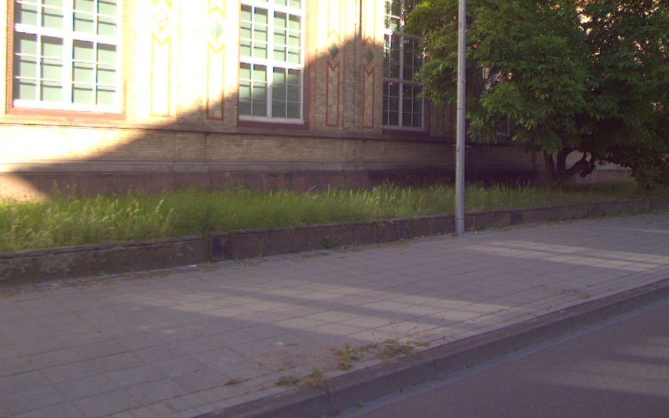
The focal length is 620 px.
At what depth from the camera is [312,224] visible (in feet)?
28.3

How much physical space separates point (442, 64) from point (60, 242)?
9632 mm

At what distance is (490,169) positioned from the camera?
20773 millimetres

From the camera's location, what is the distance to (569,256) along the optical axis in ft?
28.4

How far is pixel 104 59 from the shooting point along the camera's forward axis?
41.5ft

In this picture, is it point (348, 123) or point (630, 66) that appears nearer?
point (630, 66)

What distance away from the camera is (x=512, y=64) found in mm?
12547

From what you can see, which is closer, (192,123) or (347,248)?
(347,248)

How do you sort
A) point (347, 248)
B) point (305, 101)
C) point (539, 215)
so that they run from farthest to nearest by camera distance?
point (305, 101) > point (539, 215) > point (347, 248)

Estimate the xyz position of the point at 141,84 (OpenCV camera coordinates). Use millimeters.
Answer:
(-4033, -2502, 12818)

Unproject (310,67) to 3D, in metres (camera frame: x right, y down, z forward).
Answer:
(-0.62, -3.57, 15.91)

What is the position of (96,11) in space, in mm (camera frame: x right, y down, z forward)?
(-4868, -3888, 12423)

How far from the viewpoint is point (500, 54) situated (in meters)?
12.7

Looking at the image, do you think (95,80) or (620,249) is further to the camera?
(95,80)

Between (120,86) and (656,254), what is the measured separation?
1040cm

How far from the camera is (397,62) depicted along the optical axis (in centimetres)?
1838

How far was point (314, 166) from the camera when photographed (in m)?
15.8

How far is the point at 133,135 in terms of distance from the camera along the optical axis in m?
12.8

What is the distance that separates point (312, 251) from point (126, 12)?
7390mm

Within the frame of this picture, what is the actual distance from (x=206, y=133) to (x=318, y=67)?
373 centimetres

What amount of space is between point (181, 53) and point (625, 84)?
386 inches

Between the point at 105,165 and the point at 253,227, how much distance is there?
5708 mm

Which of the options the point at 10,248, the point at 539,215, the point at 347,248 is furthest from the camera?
the point at 539,215
